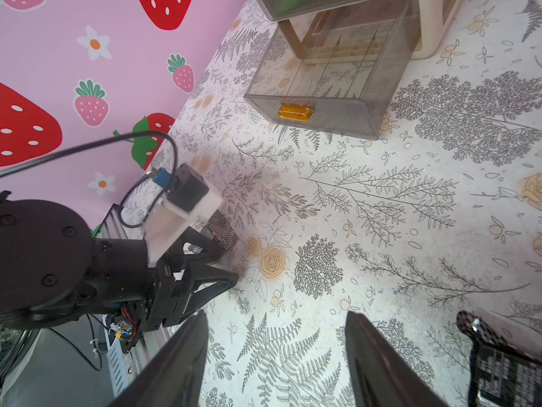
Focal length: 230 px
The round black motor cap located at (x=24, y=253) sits 14.6cm from the camera.
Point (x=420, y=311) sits 18.8cm from the camera.
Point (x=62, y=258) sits 15.5cm from the camera.
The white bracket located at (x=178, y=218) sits 22.2cm from the camera.
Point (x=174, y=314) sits 24.2cm from the camera.
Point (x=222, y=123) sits 47.5cm from the camera.
